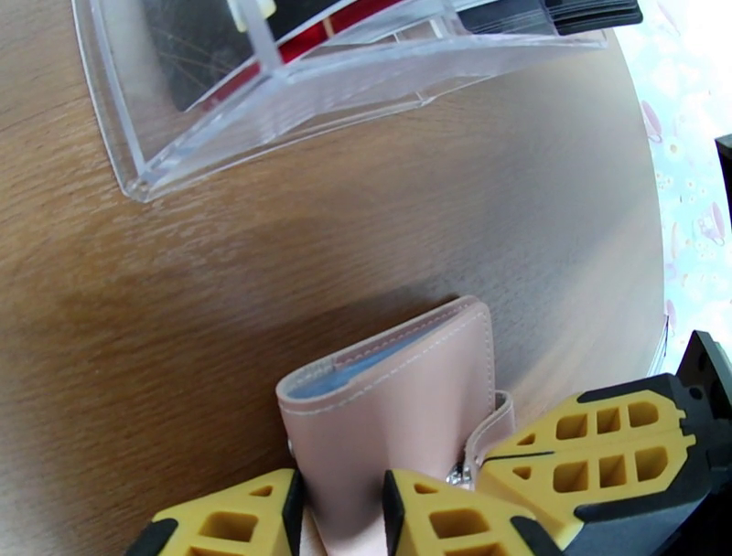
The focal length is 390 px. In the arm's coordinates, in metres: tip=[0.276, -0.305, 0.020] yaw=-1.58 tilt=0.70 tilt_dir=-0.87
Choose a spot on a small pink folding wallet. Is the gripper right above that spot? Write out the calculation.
Small pink folding wallet: pixel (407, 398)
Spot straight below the gripper: (359, 476)
Gap right in the picture ≈ 0.011 m
Gap up in the picture ≈ 0.021 m
Picture right, in the arm's axes = (cos(yaw), sin(yaw)) = (cos(-1.58), sin(-1.58)) = (-0.009, -1.000)
Picture up, in the arm's axes = (-sin(yaw), cos(yaw)) = (1.000, -0.009)
Move = gap right × picture right + gap up × picture up = 0.011 × (-0.009, -1.000) + 0.021 × (1.000, -0.009) = (0.021, -0.011) m
Goal = tip + move = (0.276, -0.305) + (0.021, -0.011) = (0.297, -0.316) m
Length of the move = √(0.021² + (-0.011)²) = 0.024 m
Lined up (within 0.02 m)? 0.024 ≥ 0.02, so no
